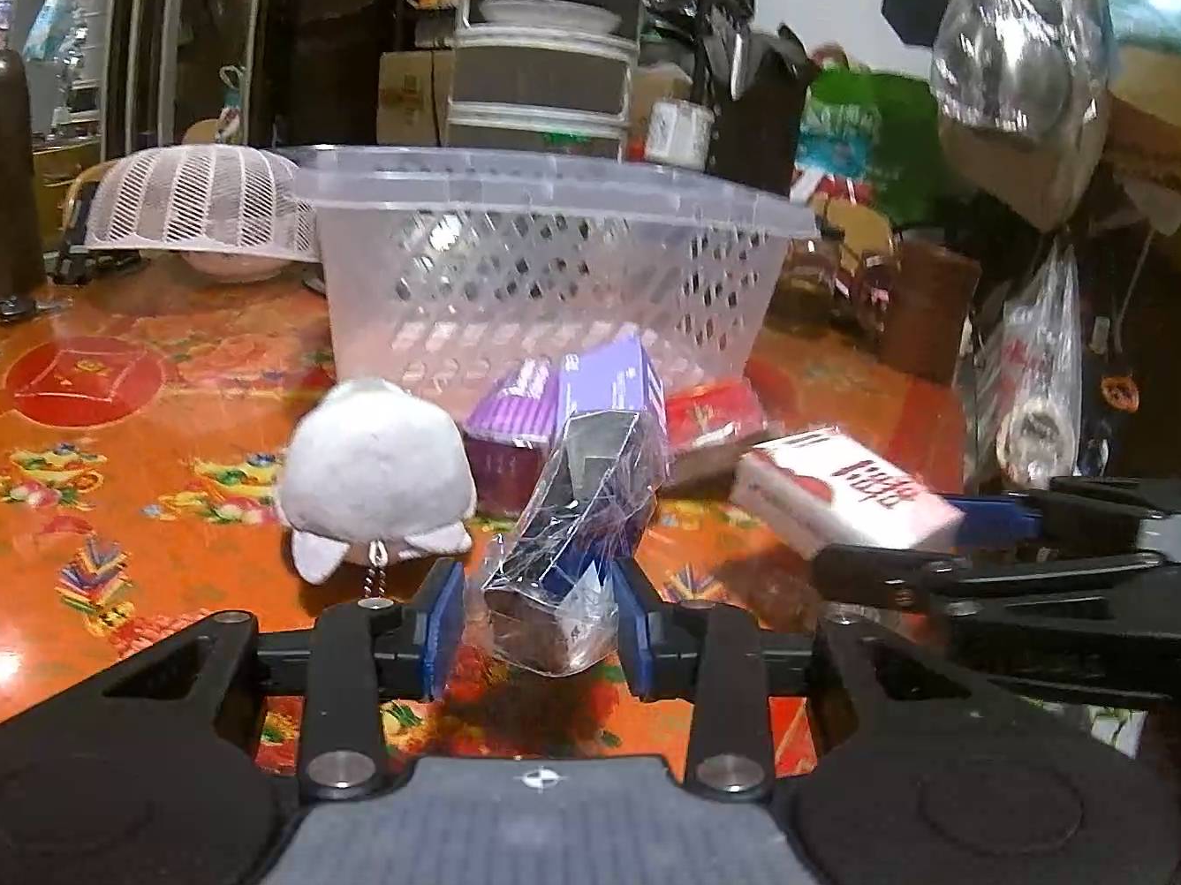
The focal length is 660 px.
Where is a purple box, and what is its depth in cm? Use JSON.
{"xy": [615, 377], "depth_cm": 27.3}
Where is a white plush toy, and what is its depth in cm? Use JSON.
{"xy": [374, 485], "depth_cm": 20.6}
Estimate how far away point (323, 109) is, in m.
1.30
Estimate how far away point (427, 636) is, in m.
0.10
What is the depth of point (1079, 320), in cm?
59.8
